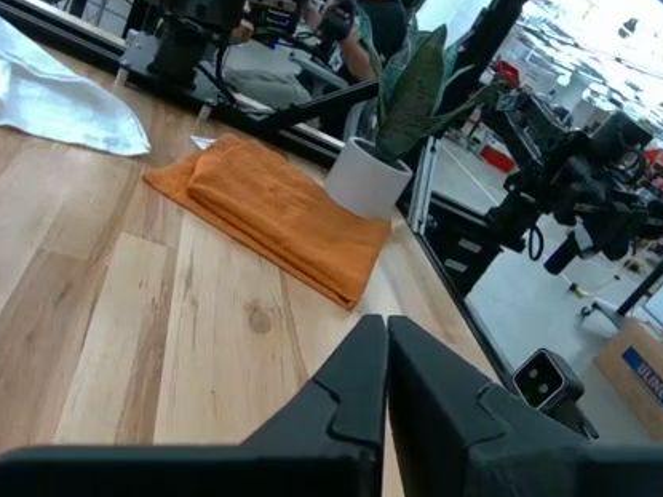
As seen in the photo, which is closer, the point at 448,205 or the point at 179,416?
the point at 179,416

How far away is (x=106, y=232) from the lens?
379mm

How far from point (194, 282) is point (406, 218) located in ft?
1.45

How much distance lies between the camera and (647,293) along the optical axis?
4.34 metres

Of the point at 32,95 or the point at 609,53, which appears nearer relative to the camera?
the point at 32,95

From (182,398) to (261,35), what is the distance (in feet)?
1.23

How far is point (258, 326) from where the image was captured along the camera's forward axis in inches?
14.78

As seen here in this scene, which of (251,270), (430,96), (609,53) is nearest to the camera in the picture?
(251,270)

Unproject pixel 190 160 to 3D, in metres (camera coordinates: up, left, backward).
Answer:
(0.091, 0.145, -0.540)

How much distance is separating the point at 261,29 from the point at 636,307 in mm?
4780

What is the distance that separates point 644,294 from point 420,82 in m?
4.59

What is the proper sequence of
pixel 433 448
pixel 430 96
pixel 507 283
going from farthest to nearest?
1. pixel 507 283
2. pixel 430 96
3. pixel 433 448

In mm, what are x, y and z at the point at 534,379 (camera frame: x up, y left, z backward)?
(-117, -181, -454)

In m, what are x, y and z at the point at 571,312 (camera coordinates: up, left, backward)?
(-0.502, -1.883, -3.992)

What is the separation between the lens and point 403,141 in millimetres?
640

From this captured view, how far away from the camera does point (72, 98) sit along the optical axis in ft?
1.71

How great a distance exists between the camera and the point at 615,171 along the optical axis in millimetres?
784

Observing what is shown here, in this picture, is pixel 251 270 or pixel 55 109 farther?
pixel 55 109

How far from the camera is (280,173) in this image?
0.64 metres

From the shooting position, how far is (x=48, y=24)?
2.110ft

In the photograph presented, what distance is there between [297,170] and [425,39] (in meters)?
0.23

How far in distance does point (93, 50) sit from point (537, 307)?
3.59 meters

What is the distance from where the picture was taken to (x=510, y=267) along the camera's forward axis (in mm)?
4204
